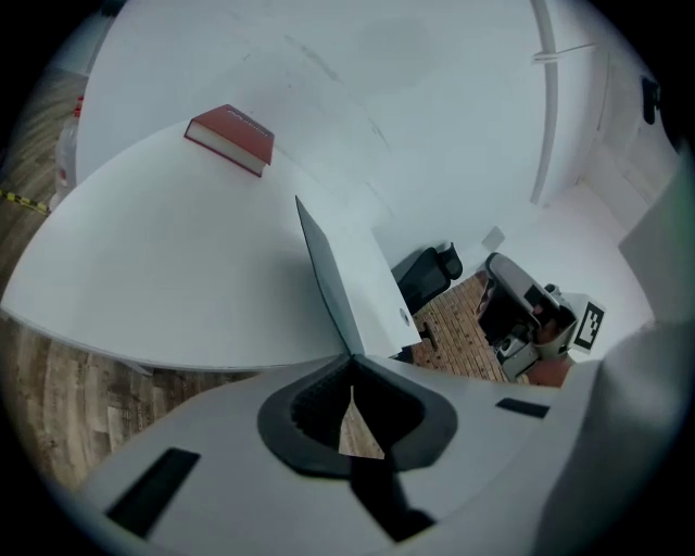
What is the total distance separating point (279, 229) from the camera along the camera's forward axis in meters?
0.245

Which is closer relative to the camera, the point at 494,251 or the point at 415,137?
the point at 415,137

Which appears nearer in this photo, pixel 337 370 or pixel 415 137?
pixel 337 370

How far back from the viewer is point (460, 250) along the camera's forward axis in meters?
1.283

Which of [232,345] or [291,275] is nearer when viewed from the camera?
[232,345]

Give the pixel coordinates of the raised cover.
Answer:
(325, 276)

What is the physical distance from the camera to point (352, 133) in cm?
43.5

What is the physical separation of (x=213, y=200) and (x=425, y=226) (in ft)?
3.337

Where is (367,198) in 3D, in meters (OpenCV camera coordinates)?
(0.089, -0.344, 0.671)

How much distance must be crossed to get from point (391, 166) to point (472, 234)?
3.323 ft

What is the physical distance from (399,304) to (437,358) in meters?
1.370

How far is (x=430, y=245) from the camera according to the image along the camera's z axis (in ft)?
3.657

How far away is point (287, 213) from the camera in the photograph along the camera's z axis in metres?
0.286

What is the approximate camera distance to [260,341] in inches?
5.44

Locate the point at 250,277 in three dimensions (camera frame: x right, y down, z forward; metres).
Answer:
(-0.106, 0.001, 0.164)

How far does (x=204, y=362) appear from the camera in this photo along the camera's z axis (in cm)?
9.2

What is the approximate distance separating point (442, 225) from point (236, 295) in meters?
1.142

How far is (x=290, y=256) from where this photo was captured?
0.234 m
